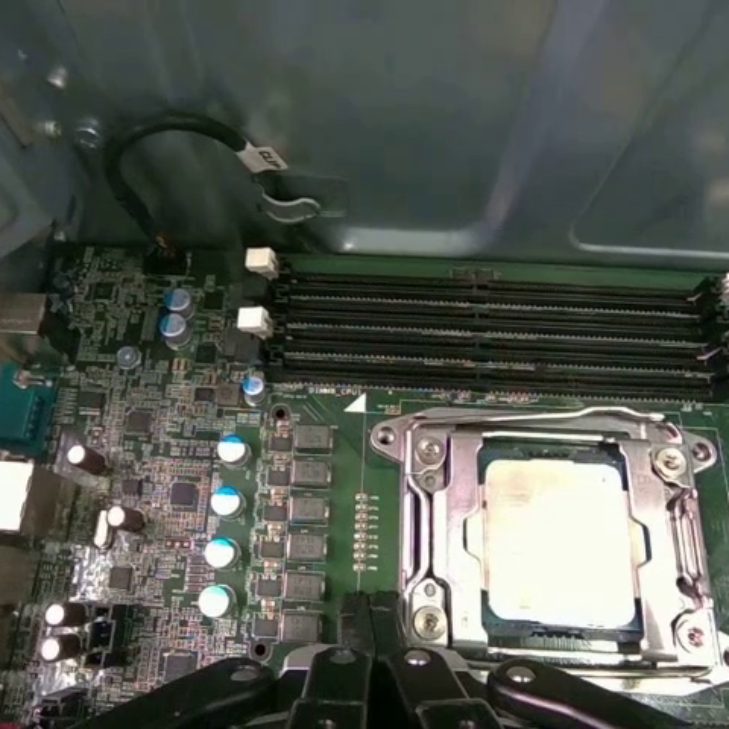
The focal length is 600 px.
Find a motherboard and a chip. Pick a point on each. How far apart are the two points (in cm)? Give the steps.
Motherboard: at (239, 501), depth ≈ 16.8 cm
Chip: at (302, 585), depth ≈ 16.1 cm
Gap in the image plane ≈ 2.8 cm
Depth gap = 16.8 − 16.1 = 0.7 cm
Distance = √(gap in the image plane² + depth gap²) = √(2.8² + 0.7²) = 2.9 cm
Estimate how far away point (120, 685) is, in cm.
15.9
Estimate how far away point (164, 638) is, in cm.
16.3
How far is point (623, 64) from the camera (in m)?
0.131
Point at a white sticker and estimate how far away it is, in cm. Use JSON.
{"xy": [260, 158], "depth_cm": 16.6}
